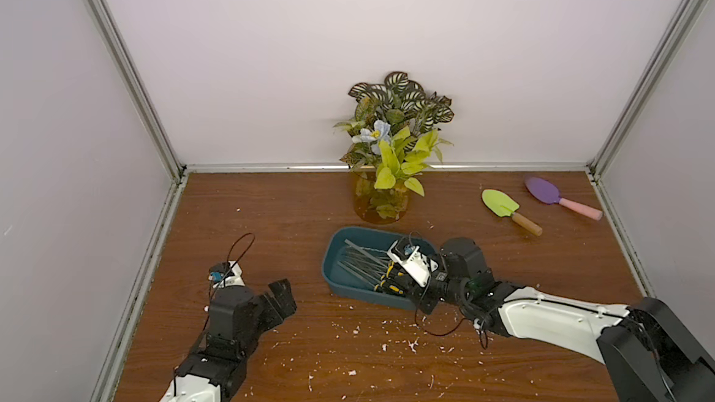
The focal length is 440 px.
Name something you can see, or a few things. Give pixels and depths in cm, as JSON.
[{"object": "artificial plant bouquet", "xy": [395, 124], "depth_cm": 106.0}, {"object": "amber glass vase", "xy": [382, 207], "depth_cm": 112.0}, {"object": "purple trowel pink handle", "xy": [540, 188], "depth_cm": 119.0}, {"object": "green trowel wooden handle", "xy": [504, 206], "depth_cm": 115.3}]
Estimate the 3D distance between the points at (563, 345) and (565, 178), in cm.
75.8
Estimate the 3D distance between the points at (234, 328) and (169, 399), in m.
0.128
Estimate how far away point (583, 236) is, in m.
1.105
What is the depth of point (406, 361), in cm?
90.0
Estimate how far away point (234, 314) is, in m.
0.644
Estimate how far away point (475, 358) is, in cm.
90.2
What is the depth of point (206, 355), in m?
0.653
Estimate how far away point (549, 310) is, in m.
0.590
